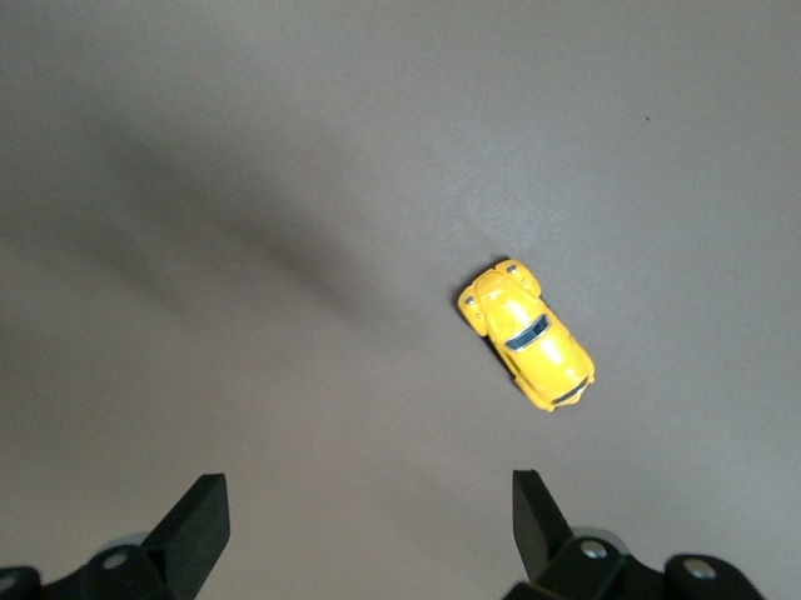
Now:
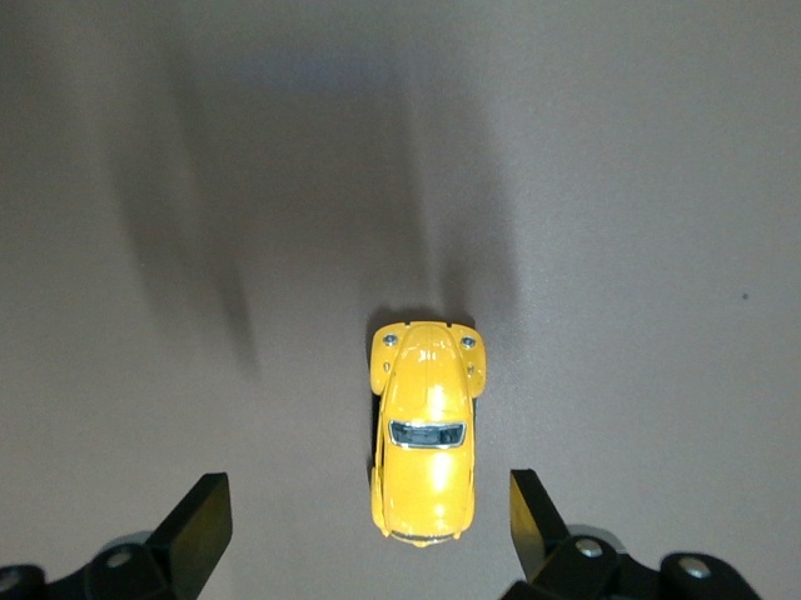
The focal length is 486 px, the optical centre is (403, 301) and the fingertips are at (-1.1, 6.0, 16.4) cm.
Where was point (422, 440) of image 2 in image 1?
[528, 338]
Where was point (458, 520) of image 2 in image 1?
[585, 369]
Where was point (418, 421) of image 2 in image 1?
[518, 331]
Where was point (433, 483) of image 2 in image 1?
[552, 358]
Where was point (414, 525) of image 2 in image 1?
[562, 389]
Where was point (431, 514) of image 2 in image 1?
[566, 377]
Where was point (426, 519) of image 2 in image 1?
[566, 381]
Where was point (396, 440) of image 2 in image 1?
[514, 350]
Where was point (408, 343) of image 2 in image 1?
[480, 294]
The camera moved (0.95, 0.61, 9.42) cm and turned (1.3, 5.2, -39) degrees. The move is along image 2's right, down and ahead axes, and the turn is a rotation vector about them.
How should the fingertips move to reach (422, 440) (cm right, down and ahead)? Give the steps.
Match in image 1: (528, 338)
Lens distortion: small
With the camera's turn undone = (528, 338) rotated by (-1.3, -5.2, 39) degrees = (432, 403)
Disparity in y = 403 − 440 = -37 px
Pixels from centre = 403 − 301 = 102 px
Depth = (focal length × move down − pixels from centre × move ahead) ÷ disparity = (486 × 0.61 − 102 × 9.42) ÷ (-37) = (296.46 − 960.84) ÷ (-37) = -664.38 ÷ (-37) = 18.0 cm
Right of the camera = (x − centre x) × depth ÷ focal length = (422 − 403) × 18.0 ÷ 486 = 0.7 cm
Down from the camera = (y − centre y) × depth ÷ focal length = (440 − 301) × 18.0 ÷ 486 = 5.1 cm
From the fingertips = (right, down, depth) − fingertips = (0.7, 5.1, 18.0) − (-1.1, 6.0, 16.4) = (1.8, -0.9, 1.6) cm
Between the fingers? no
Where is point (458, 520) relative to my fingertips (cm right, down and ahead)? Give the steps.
Match in image 1: (585, 369)
Lens distortion: small
With the camera's turn undone = (585, 369) rotated by (-1.3, -5.2, 39) degrees = (456, 461)
Disparity in y = 461 − 520 = -59 px
Pixels from centre = 461 − 301 = 160 px
Depth = (focal length × move down − pixels from centre × move ahead) ÷ disparity = (486 × 0.61 − 160 × 9.42) ÷ (-59) = (296.46 − 1507.2) ÷ (-59) = -1210.74 ÷ (-59) = 20.5 cm
Right of the camera = (x − centre x) × depth ÷ focal length = (458 − 403) × 20.5 ÷ 486 = 2.3 cm
Down from the camera = (y − centre y) × depth ÷ focal length = (520 − 301) × 20.5 ÷ 486 = 9.2 cm
From the fingertips = (right, down, depth) − fingertips = (2.3, 9.2, 20.5) − (-1.1, 6.0, 16.4) = (3.4, 3.2, 4.1) cm
Between the fingers? no
